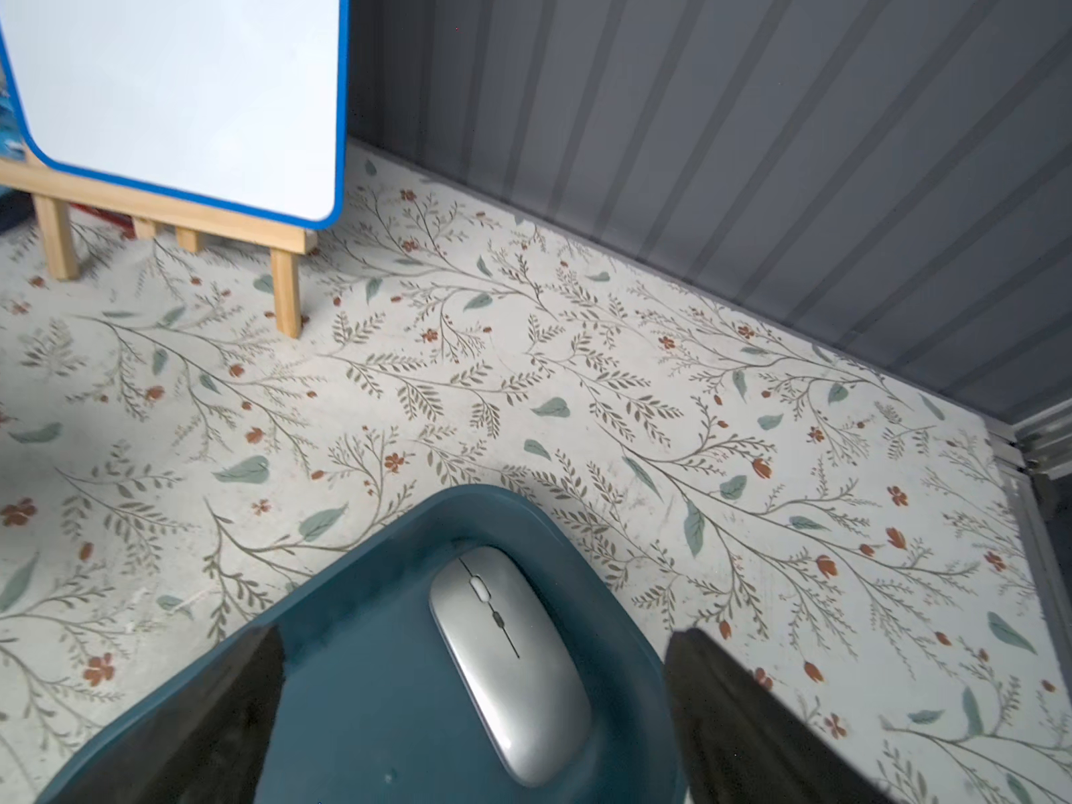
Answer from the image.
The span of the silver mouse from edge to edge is 56 millimetres.
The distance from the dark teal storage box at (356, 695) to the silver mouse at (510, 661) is 83 millimetres.
